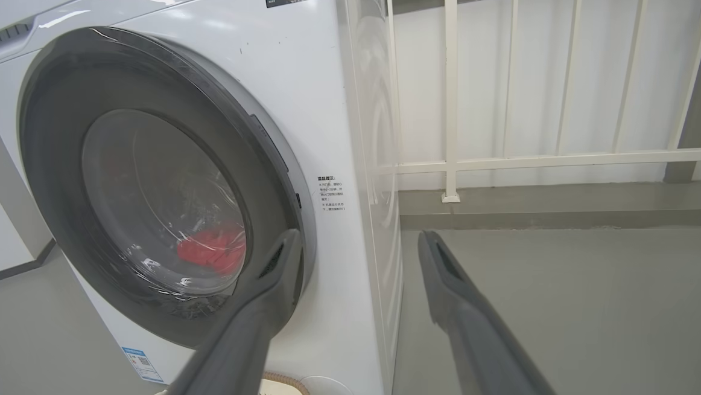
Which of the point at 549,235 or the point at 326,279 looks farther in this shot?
the point at 549,235

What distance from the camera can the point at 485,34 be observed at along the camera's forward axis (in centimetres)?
116.1

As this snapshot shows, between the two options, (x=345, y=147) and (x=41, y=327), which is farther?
(x=41, y=327)

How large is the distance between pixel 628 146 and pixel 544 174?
0.317 meters

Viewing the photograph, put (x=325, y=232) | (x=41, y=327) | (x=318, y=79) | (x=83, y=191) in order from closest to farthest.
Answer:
(x=318, y=79) → (x=325, y=232) → (x=83, y=191) → (x=41, y=327)

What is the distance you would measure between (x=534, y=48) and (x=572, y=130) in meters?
0.349

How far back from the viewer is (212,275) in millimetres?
517

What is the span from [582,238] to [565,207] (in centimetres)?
14.0

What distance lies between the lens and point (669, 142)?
109.8 centimetres

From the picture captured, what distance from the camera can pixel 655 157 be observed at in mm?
1075

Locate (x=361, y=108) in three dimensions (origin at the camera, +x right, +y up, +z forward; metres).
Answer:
(0.012, 0.111, 0.375)

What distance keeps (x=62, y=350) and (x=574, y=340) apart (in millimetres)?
1428

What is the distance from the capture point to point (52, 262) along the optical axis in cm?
143.2

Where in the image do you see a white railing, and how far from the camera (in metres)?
(508, 157), 1.224 metres

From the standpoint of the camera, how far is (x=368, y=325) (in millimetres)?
437

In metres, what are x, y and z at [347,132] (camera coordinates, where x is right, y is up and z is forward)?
(-0.004, 0.073, 0.337)

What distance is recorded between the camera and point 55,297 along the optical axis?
3.687 feet

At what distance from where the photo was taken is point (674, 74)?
109.6cm
